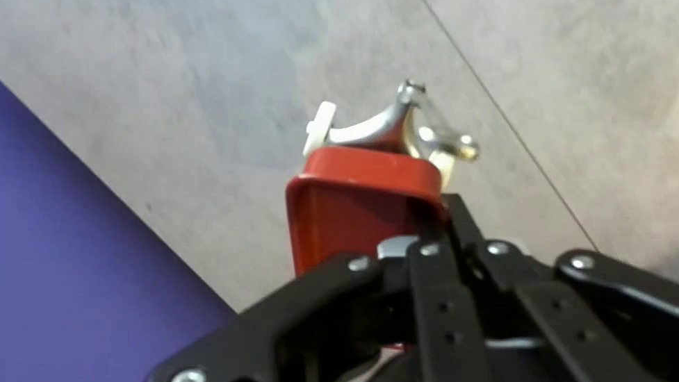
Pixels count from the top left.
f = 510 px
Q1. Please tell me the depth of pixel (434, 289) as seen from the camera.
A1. 105 millimetres

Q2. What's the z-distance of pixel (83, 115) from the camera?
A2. 300 millimetres

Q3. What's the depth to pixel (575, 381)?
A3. 80 millimetres

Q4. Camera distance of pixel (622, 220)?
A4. 277 millimetres

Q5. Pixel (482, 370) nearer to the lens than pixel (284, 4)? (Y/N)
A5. Y

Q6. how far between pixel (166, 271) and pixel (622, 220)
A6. 283 millimetres

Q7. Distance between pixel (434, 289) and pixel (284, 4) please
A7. 190 millimetres

